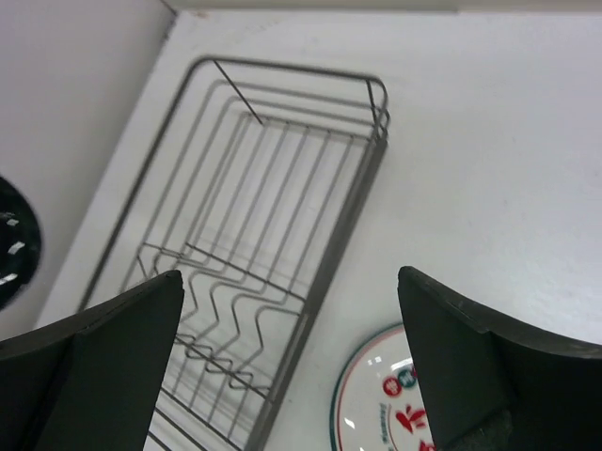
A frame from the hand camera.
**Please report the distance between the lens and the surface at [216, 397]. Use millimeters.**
Looks like 428 mm.

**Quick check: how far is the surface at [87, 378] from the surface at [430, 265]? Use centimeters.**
Just about 33.7 cm.

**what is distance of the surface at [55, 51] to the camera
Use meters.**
It's about 0.555 m away.

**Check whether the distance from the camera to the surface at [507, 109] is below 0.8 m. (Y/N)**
Y

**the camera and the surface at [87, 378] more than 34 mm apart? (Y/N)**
Y

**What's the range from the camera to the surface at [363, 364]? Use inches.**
14.3 in from the camera.

